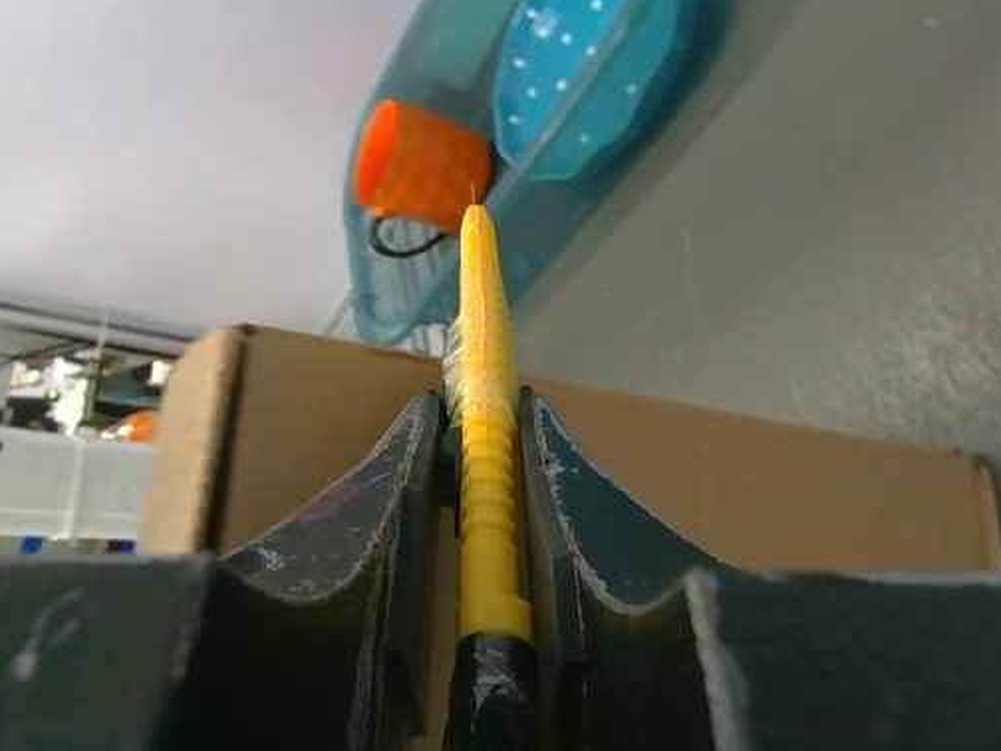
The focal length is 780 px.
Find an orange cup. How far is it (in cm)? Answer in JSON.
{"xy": [426, 165], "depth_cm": 58.8}
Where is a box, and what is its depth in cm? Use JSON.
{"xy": [271, 410], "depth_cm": 14.1}
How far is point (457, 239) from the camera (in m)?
0.629
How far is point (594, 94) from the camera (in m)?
0.392
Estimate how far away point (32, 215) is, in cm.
69.3
